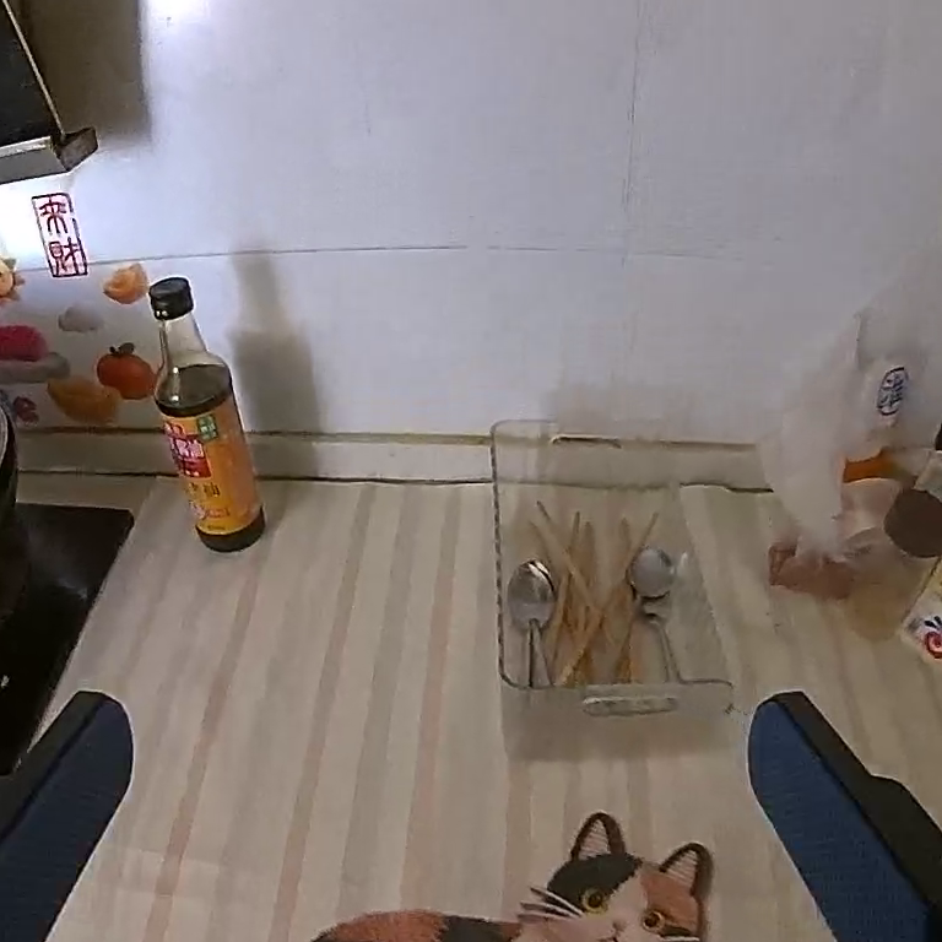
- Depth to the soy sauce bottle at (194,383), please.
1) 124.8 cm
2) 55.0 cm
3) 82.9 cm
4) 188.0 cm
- 2
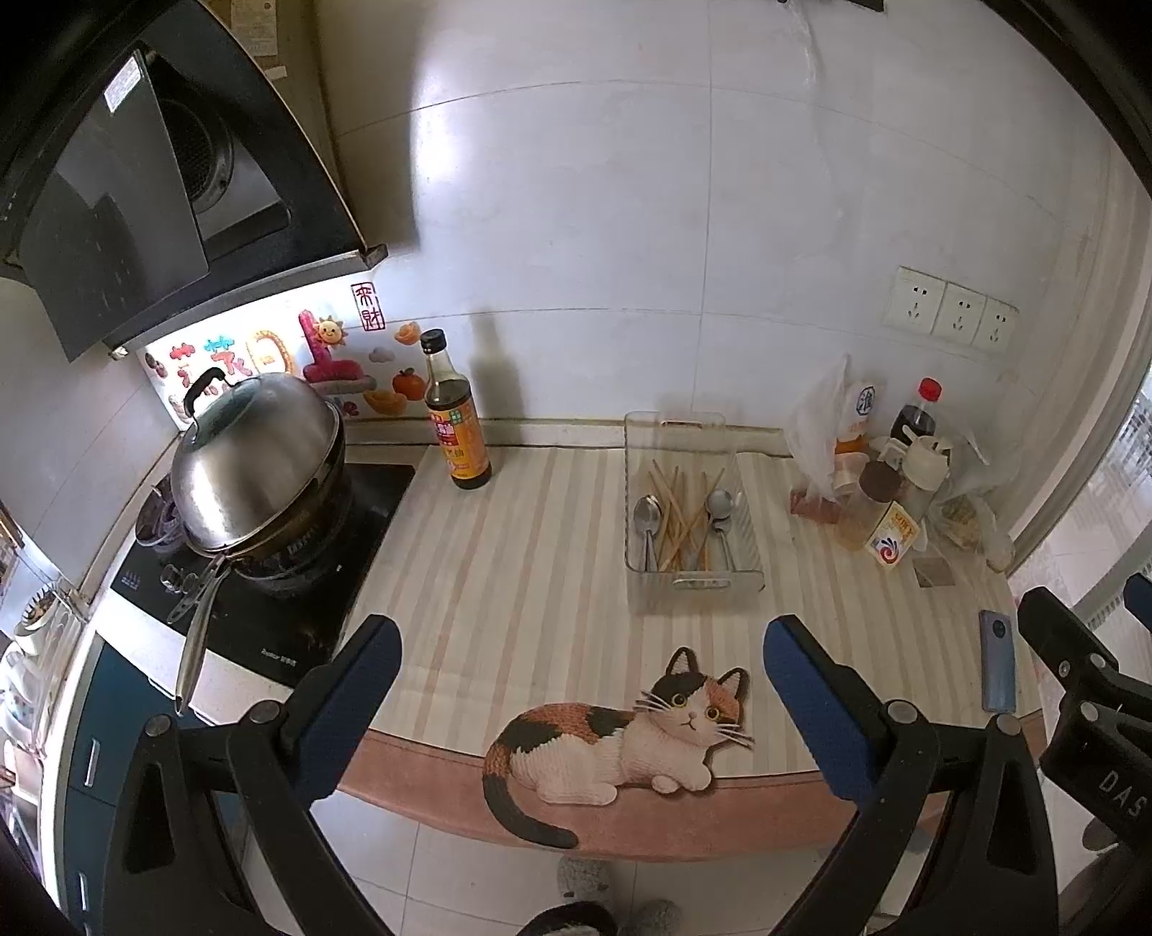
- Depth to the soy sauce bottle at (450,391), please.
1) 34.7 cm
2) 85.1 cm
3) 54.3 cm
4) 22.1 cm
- 3
